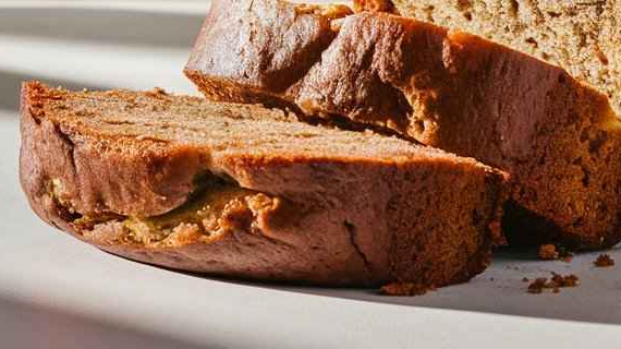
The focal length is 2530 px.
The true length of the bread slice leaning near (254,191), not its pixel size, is 4 inches.
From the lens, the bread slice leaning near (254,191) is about 22 inches away.
